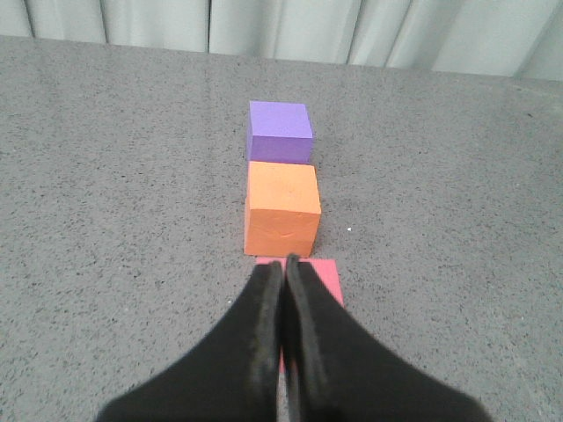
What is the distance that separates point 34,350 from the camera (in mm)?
307

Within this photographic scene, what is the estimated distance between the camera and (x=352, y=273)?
38.9 cm

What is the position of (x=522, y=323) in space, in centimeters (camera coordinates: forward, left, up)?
(37.6, -20.8, -11.4)

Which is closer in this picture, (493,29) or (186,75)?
(186,75)

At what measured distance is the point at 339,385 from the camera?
64mm

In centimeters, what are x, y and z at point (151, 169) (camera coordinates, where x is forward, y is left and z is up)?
(45.3, 13.7, 2.3)

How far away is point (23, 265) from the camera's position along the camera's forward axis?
353 millimetres

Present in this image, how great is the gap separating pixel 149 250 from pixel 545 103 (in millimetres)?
620

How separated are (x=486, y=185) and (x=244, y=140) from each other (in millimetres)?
285

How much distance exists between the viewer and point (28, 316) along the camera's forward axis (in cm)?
32.4

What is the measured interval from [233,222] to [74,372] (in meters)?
0.18

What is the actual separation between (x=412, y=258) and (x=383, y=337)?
3.62 inches

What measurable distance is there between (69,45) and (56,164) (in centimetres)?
25.4

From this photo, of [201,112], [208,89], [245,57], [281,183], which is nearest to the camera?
[281,183]

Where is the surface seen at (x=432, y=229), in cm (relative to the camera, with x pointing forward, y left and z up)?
(44.3, -15.3, -3.8)

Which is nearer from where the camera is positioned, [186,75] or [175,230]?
[175,230]

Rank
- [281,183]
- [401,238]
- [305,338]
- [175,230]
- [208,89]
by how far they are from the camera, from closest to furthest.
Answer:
[305,338]
[281,183]
[175,230]
[401,238]
[208,89]

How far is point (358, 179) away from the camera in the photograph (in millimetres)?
483

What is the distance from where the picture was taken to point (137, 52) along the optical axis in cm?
61.8

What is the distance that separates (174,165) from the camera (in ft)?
1.51

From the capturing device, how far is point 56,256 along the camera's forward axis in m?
0.36

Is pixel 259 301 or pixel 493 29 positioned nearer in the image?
pixel 259 301

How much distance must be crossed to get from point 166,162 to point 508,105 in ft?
1.65
